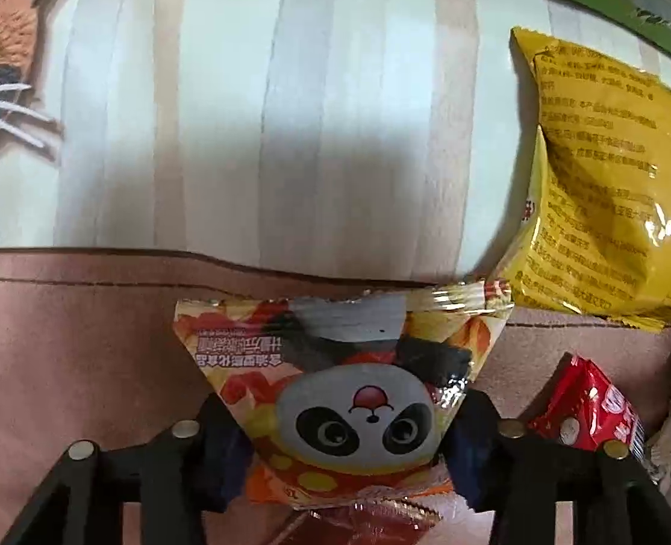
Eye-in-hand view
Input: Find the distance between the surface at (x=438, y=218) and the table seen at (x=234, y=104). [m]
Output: It's about 0.071 m.
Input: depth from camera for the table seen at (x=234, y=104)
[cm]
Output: Roughly 10.0 cm.
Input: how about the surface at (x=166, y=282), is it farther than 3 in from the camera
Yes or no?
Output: yes
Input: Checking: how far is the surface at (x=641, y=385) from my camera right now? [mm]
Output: It's about 120 mm away.
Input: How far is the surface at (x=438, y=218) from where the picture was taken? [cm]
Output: The surface at (x=438, y=218) sits about 10.9 cm away.
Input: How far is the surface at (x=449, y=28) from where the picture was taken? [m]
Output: Depth: 0.096 m.
